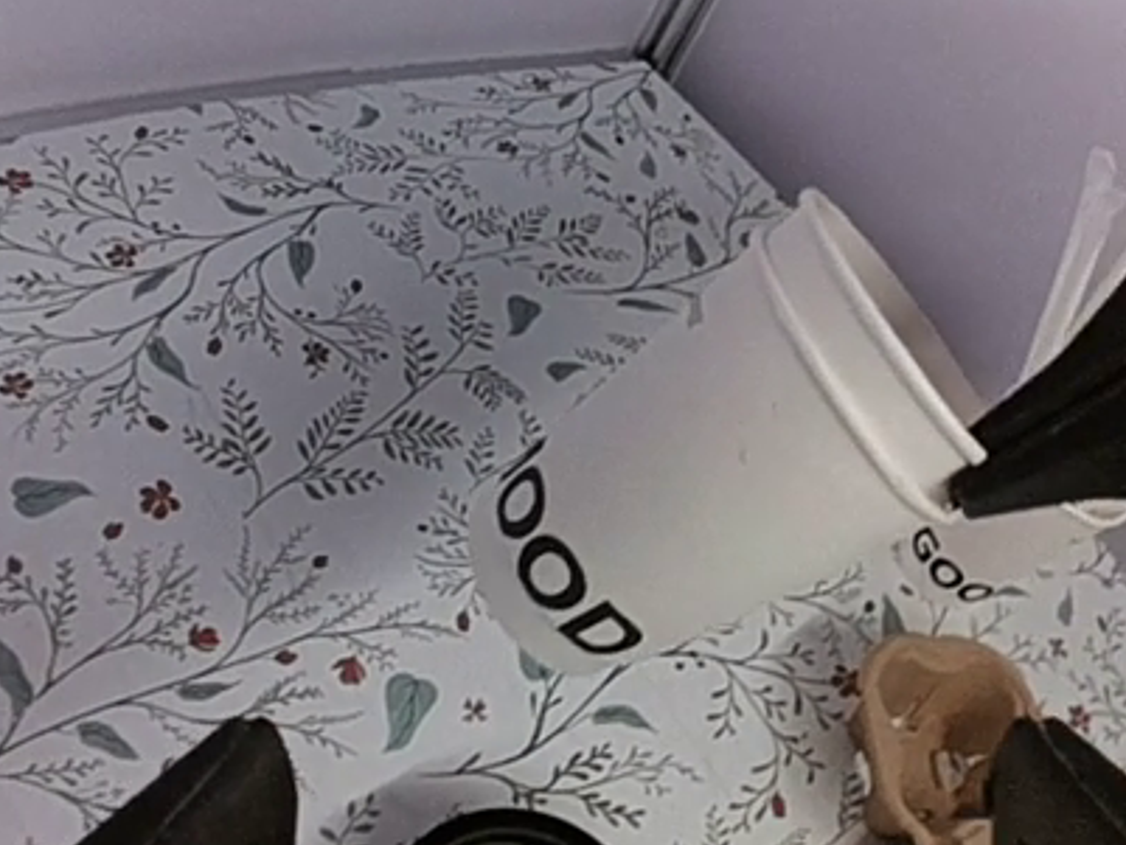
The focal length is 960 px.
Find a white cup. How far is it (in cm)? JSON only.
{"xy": [782, 433], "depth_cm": 19.8}
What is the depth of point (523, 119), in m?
0.626
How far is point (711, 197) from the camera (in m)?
0.659
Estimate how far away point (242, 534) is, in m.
0.345
